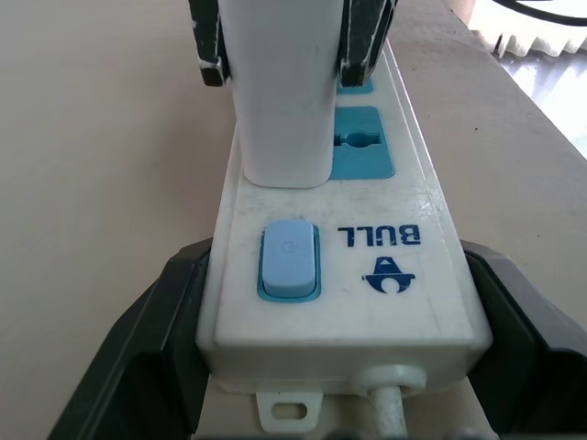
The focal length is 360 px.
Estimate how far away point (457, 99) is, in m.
0.184
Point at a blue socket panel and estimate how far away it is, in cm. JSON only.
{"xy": [363, 144], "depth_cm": 10.9}
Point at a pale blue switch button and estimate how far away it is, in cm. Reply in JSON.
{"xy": [289, 262], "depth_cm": 7.6}
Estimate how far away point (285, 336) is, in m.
0.068
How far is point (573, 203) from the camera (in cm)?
13.5
